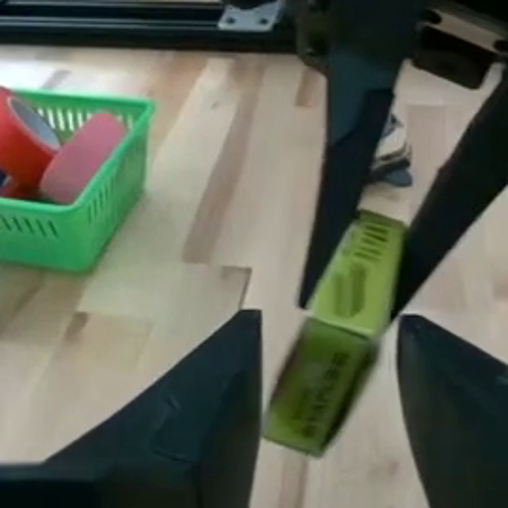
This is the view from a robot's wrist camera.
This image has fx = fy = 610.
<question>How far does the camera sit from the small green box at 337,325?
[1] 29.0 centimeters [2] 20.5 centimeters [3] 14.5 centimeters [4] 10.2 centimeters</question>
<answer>[4]</answer>
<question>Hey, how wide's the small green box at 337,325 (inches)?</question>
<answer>0.5 inches</answer>
